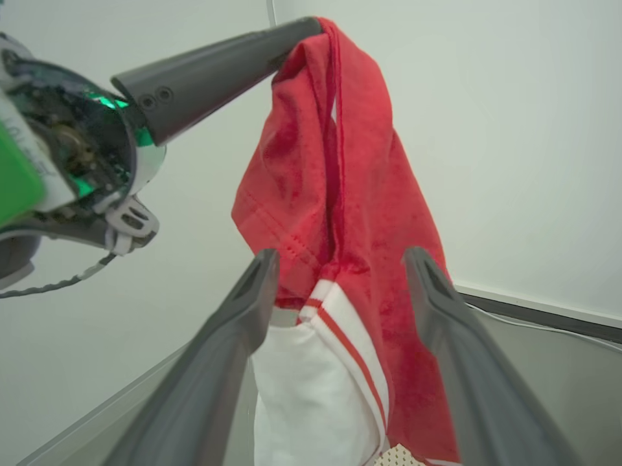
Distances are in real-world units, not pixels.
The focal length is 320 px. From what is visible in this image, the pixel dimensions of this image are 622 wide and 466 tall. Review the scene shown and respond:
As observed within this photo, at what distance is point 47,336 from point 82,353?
0.243 ft

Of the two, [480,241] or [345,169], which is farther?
[480,241]

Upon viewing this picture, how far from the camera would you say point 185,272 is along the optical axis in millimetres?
779

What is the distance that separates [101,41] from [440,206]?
31.66 inches

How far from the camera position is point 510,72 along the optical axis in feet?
2.00

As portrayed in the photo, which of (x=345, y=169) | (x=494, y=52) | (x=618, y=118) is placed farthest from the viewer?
(x=494, y=52)

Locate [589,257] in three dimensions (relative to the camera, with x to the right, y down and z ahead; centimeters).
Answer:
(59.5, 5.2, 63.6)

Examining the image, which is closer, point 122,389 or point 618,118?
point 618,118

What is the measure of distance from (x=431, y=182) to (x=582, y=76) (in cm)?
35.9

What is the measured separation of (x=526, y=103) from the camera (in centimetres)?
61.0

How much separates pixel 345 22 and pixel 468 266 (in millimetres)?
695

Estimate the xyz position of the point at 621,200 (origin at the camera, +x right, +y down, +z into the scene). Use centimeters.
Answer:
(60.4, -6.2, 56.7)

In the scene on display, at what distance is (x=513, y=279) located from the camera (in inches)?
29.83

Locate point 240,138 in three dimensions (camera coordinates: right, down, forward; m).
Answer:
(-0.177, -0.243, 0.829)

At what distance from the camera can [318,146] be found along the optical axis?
0.15 metres

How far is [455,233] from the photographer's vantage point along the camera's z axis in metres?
0.81

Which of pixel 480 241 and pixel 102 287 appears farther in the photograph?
pixel 480 241

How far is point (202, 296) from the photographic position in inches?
32.43

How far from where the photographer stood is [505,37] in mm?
591

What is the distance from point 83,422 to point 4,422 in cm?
13.4

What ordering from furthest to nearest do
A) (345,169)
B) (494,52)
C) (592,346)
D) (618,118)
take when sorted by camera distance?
1. (592,346)
2. (494,52)
3. (618,118)
4. (345,169)

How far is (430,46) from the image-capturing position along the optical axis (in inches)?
26.94

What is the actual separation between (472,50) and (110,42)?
0.71 meters
